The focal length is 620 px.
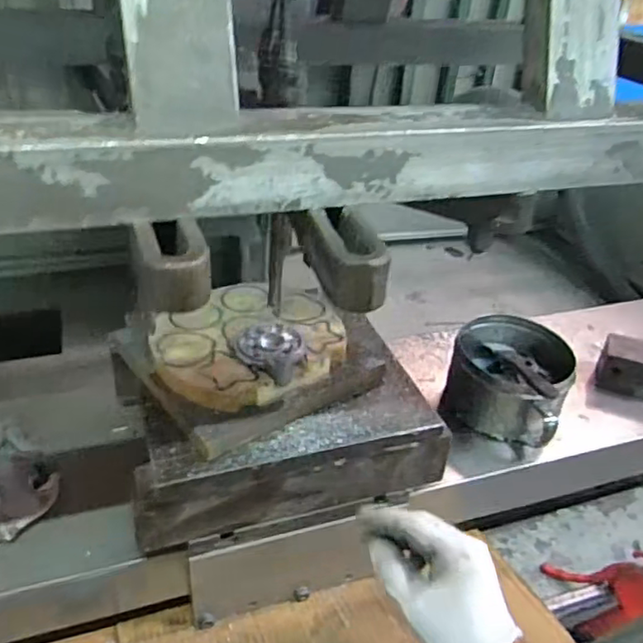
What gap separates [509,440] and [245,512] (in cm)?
32.1

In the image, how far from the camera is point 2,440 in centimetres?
61.4

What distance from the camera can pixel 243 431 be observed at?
0.509 m

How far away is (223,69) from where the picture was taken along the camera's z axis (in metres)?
0.304

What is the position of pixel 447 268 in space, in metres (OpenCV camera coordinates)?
(0.262, -0.111, 1.297)

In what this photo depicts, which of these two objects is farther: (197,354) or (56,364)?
(56,364)

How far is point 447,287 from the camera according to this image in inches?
50.60

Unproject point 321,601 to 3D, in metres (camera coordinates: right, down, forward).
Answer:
(0.000, 0.277, 0.618)

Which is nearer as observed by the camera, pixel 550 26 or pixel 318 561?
pixel 550 26

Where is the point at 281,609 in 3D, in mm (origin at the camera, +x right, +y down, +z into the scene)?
(-39, 280, 607)

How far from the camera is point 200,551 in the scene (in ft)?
1.782

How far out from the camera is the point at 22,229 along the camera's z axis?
0.933 ft

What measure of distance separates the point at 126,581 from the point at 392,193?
0.466 metres

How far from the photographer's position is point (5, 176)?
0.887 ft

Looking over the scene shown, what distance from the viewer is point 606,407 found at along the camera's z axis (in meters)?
0.795

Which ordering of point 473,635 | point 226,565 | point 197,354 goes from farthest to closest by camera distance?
point 226,565 > point 197,354 > point 473,635

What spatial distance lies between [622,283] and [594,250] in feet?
0.314

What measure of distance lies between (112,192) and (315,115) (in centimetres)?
11.7

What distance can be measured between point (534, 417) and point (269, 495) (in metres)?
0.325

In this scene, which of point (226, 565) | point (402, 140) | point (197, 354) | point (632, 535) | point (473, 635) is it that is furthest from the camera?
point (632, 535)

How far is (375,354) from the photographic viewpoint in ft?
2.002

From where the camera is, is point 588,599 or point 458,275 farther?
point 458,275

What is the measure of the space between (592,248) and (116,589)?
107.5cm
